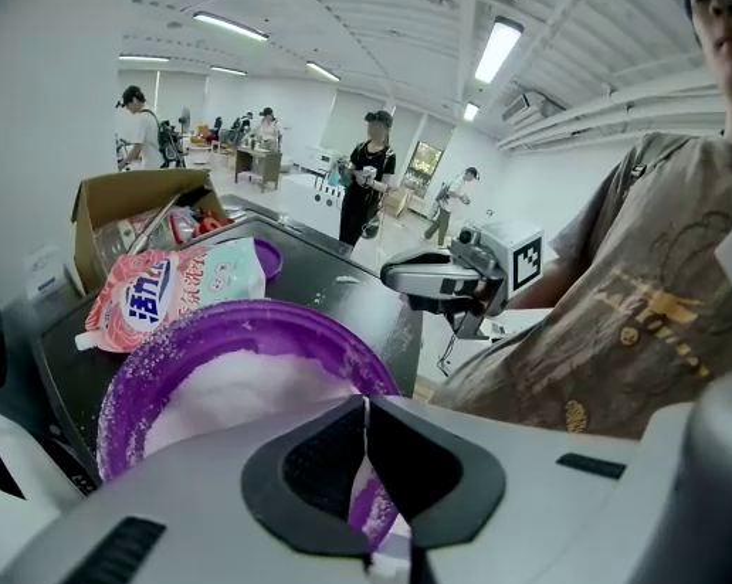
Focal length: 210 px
Quick one: depth of the point at (539, 267)? Measure in centimetres. Tell me briefly. Answer: It's about 21.9 cm away.
Quick one: depth of the point at (505, 294)? Measure in centimetres. Tell me briefly. Answer: It's about 22.4 cm away.
Quick one: depth of the point at (339, 288)? Measure in centimetres. Tell me briefly. Answer: It's about 44.0 cm away.
Quick one: depth of the point at (535, 267)? Measure in centimetres. Tell me briefly. Answer: It's about 21.7 cm away.
Quick one: depth of the point at (312, 413)? Measure in centimetres. Tell me briefly. Answer: It's about 8.6 cm away.
